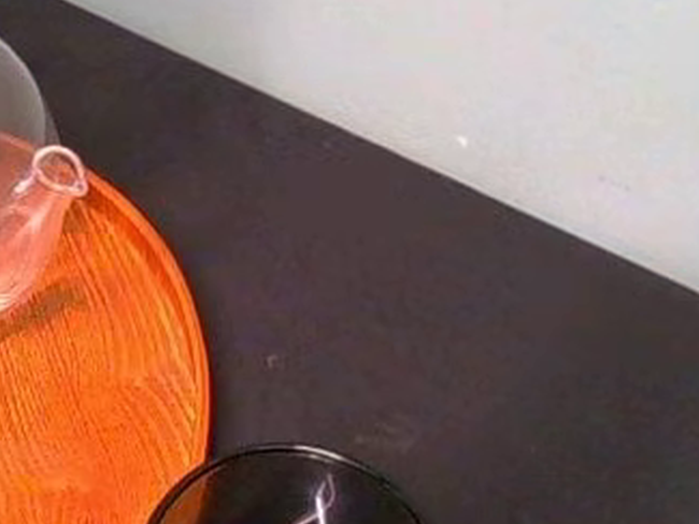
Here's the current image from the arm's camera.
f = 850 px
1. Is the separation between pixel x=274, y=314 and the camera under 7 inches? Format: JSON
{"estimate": false}
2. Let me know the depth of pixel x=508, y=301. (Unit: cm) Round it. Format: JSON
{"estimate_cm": 33}
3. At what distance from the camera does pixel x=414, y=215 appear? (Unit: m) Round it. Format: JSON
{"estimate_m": 0.36}
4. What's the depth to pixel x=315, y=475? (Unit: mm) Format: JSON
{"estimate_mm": 202}
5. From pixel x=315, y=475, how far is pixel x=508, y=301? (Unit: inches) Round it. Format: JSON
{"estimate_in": 6}
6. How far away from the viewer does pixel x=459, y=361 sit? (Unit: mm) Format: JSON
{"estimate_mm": 301}
